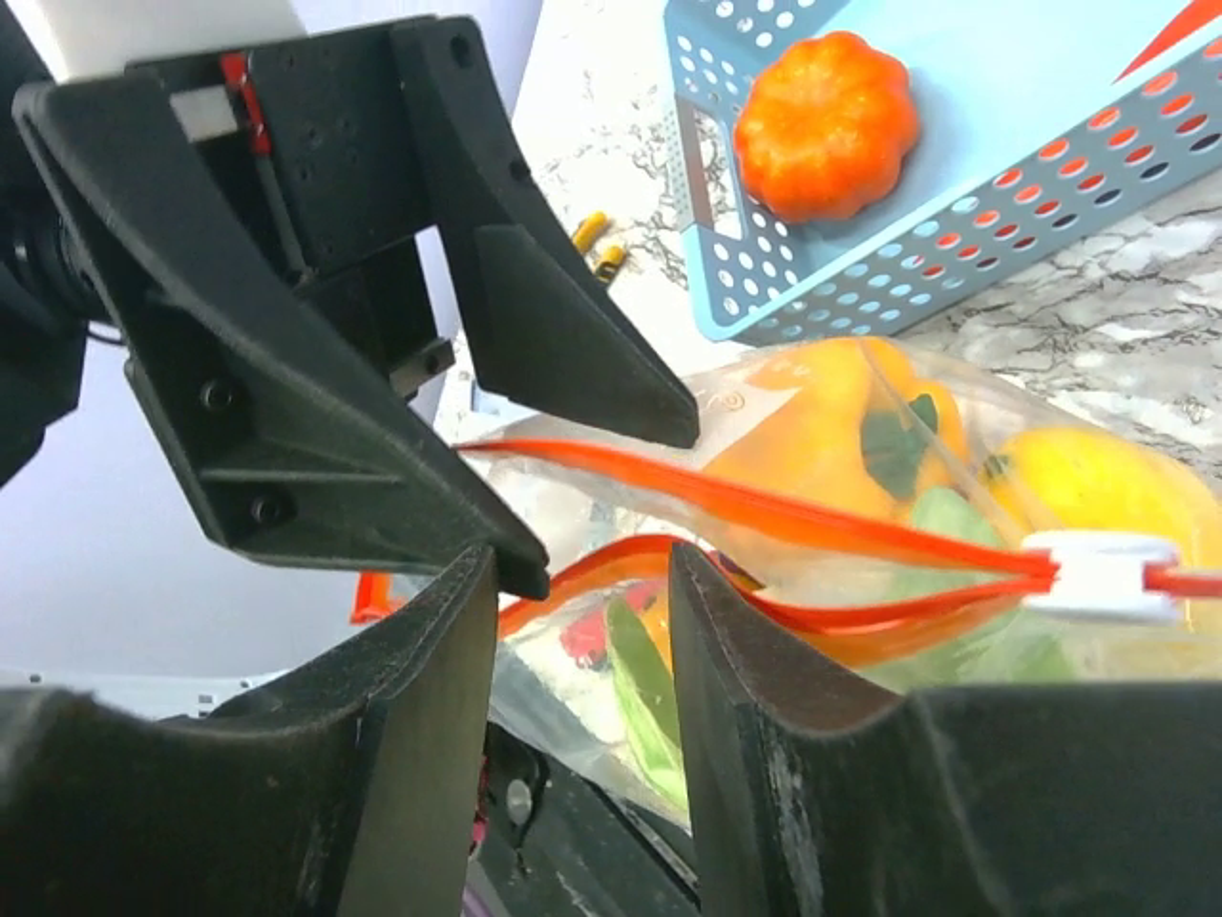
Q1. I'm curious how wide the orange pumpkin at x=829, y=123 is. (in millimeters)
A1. 77 mm

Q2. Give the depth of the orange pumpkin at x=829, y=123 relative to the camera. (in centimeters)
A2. 32.7 cm

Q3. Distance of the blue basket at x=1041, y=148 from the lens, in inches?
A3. 9.0 in

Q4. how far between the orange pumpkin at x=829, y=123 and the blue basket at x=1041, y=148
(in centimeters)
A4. 11.7 cm

